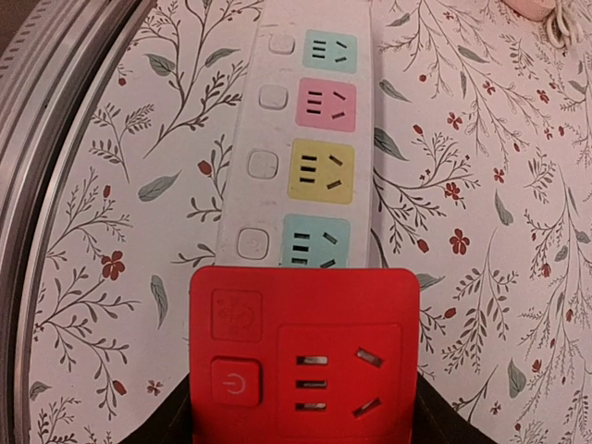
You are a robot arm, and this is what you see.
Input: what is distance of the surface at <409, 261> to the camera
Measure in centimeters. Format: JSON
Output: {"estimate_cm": 19.0}
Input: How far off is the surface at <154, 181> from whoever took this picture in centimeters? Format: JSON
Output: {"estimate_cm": 18.6}
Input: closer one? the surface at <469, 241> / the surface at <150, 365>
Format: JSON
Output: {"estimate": "surface at <150, 365>"}
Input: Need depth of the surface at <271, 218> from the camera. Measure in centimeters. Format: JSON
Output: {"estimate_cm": 15.8}
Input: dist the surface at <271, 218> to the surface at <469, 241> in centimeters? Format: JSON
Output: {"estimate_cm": 13.8}
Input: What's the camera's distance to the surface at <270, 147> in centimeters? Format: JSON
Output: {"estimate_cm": 16.5}
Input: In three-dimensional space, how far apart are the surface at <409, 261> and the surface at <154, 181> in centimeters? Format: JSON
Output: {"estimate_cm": 16.9}
